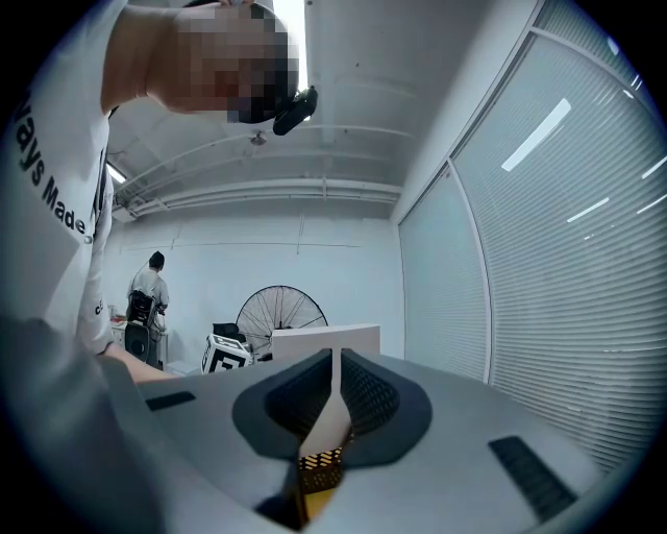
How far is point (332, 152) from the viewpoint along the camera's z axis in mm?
2115

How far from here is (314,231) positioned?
2.37 metres

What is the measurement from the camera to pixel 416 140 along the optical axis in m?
1.45

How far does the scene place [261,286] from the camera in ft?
6.82

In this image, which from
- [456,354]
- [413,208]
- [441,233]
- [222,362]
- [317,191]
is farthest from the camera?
[317,191]

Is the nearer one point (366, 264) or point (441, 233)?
point (441, 233)

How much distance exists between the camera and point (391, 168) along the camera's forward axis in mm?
2267

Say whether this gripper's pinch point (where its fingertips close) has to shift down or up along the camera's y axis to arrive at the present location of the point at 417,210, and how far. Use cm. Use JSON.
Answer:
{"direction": "up", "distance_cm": 69.8}

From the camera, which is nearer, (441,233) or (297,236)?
(441,233)

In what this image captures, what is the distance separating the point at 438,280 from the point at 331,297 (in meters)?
1.27

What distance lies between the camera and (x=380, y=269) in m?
2.16

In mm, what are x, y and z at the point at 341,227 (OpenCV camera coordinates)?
(99, -610, 2397)

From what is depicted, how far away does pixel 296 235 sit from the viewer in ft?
7.69

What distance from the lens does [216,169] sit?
236.9 cm

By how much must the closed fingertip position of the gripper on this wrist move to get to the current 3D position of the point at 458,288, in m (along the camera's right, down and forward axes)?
(0.916, 0.104, 0.879)

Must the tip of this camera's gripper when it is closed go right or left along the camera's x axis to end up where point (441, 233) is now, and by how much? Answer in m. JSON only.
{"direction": "right", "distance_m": 0.935}

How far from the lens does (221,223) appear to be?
94.31 inches

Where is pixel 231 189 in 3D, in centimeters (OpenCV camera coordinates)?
(-148.5, -112.3, 189.7)

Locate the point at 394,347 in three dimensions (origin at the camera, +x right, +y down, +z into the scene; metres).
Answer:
(0.748, 1.015, 1.785)

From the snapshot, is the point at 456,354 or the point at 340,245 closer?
the point at 456,354

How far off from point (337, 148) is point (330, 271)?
1942 mm

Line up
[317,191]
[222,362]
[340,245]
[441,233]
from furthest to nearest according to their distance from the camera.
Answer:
[340,245] → [317,191] → [441,233] → [222,362]

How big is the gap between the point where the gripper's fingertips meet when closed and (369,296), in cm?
200.5

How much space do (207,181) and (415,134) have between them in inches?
139.41

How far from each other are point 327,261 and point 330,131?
6.432 ft

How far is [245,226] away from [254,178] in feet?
2.82

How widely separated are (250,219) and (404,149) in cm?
260.7
